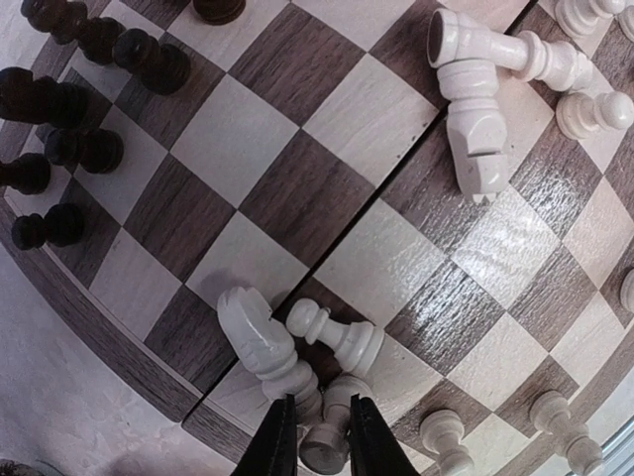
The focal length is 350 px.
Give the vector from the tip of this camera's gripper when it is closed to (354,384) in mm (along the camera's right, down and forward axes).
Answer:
(10, -4, 11)

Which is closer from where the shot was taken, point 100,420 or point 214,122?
point 214,122

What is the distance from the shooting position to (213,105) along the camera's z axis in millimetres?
99

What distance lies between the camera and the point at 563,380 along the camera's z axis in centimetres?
10.7

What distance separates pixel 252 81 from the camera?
97mm

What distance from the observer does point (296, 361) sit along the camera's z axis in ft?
0.334

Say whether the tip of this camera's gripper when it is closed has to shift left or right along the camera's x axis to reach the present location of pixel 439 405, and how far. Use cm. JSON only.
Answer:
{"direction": "right", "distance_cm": 4.2}

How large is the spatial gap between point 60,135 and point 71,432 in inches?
7.43

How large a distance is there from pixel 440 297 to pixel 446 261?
0.012 meters

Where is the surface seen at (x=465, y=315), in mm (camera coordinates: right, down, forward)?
(47, 25, 105)

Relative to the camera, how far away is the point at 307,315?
0.319ft

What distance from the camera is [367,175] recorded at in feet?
0.325

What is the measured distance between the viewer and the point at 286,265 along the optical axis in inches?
4.12

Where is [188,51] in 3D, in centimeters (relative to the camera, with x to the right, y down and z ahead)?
(-4.2, -6.0, 9.6)

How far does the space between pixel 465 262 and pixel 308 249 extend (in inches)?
1.91

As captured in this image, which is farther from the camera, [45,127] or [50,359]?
[50,359]

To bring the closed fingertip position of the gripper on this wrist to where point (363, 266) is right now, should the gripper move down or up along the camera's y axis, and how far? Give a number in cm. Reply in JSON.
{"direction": "up", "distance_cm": 4.3}

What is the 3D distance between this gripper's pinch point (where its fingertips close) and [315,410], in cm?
0.6

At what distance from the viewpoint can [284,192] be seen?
10.1cm

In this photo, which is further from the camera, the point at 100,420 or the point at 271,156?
the point at 100,420

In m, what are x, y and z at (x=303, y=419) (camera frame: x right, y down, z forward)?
(-0.004, 0.056, 0.098)

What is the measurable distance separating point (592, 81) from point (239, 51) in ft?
0.402

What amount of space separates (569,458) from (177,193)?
0.520 feet

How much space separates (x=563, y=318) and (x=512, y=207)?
48 mm

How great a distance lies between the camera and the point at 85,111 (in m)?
0.101
